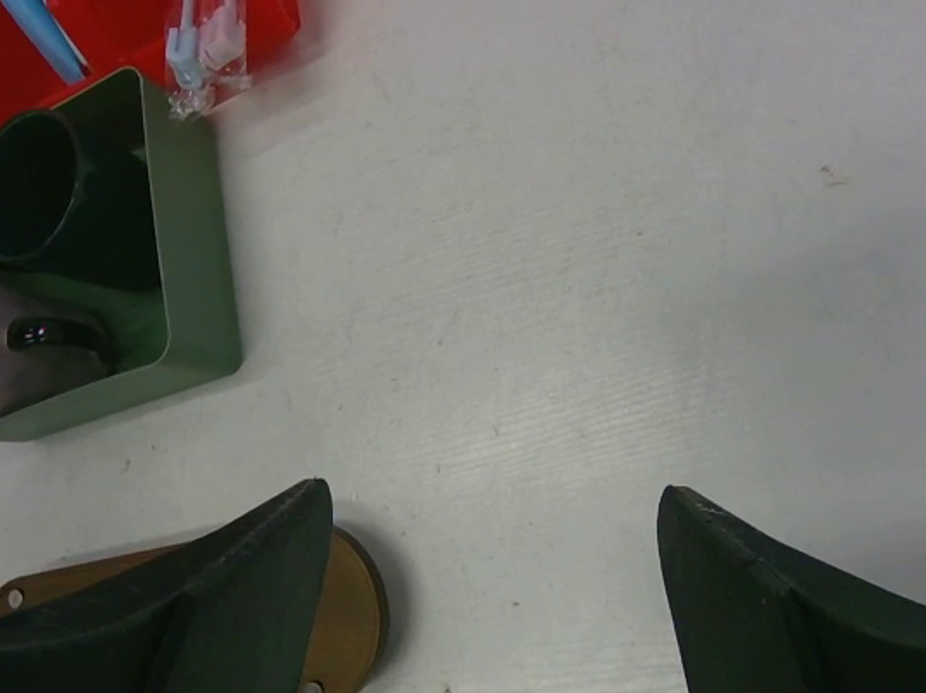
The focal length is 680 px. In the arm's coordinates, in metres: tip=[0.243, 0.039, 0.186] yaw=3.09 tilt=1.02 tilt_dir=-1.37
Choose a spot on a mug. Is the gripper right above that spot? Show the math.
Mug: at (35, 197)
Going straight down, the gripper lands at: (641, 489)
Error right in the picture ~ -0.359 m
Error up in the picture ~ 0.176 m
Picture right, in the arm's axes = (cos(yaw), sin(yaw)) = (cos(3.09), sin(3.09)) = (-0.999, 0.052)
Picture up, in the arm's axes = (-sin(yaw), cos(yaw)) = (-0.052, -0.999)
Move = error right * picture right + error up * picture up = -0.359 * (-0.999, 0.052) + 0.176 * (-0.052, -0.999) = (0.349, -0.194) m
Target = tip + move = (0.243, 0.039) + (0.349, -0.194) = (0.592, -0.155) m
Length of the move = sqrt(0.349**2 + (-0.194)**2) = 0.399 m
Lined up (within 0.02 m)? 0.399 >= 0.02, so no
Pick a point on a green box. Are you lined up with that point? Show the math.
Green box: at (176, 331)
Going straight down, the gripper lands at: (641, 489)
Error right in the picture ~ -0.250 m
Error up in the picture ~ 0.085 m
Picture right, in the arm's axes = (cos(yaw), sin(yaw)) = (cos(3.09), sin(3.09)) = (-0.999, 0.052)
Picture up, in the arm's axes = (-sin(yaw), cos(yaw)) = (-0.052, -0.999)
Move = error right * picture right + error up * picture up = -0.250 * (-0.999, 0.052) + 0.085 * (-0.052, -0.999) = (0.245, -0.098) m
Target = tip + move = (0.243, 0.039) + (0.245, -0.098) = (0.488, -0.059) m
Length of the move = sqrt(0.245**2 + (-0.098)**2) = 0.264 m
Lined up (within 0.02 m)? 0.264 >= 0.02, so no
